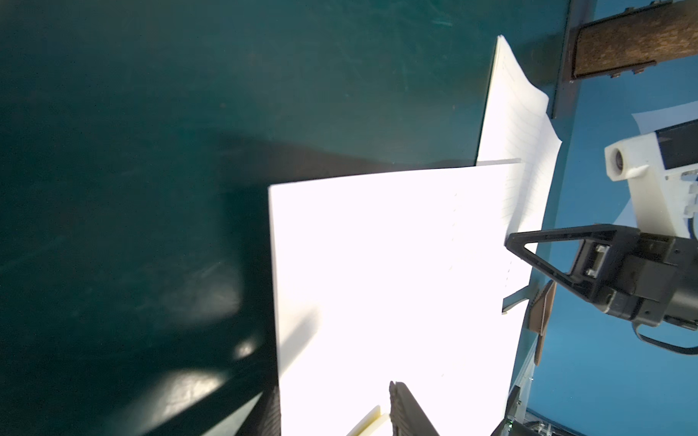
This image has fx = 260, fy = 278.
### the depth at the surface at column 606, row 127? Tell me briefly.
Estimated at 490 mm.

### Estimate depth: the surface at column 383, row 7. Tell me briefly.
About 112 mm from the camera.

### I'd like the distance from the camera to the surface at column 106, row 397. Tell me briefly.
I'd say 62 mm.

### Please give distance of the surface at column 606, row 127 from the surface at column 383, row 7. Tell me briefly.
Just about 588 mm.

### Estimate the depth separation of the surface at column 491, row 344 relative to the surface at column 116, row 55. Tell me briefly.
Around 254 mm, I think.

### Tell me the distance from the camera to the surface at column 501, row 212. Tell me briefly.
Around 253 mm.

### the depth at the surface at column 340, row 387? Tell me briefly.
Close to 121 mm.

